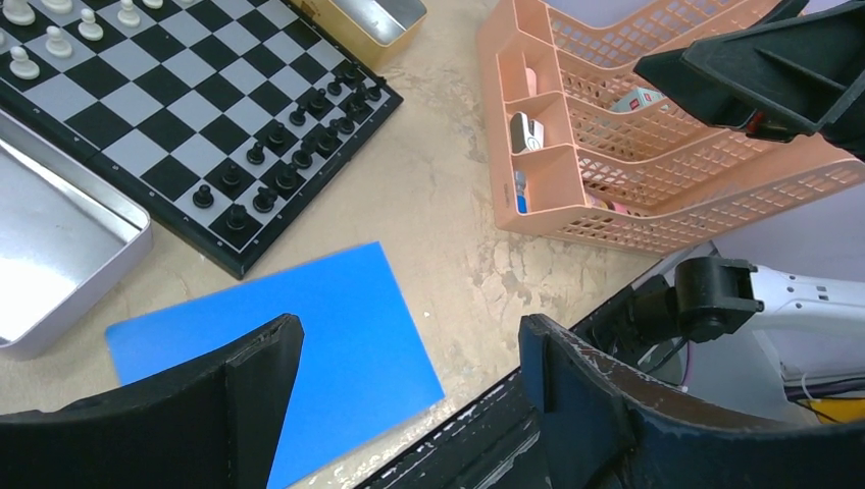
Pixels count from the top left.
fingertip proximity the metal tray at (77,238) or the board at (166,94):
metal tray
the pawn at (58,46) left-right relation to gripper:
left
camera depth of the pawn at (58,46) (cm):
34
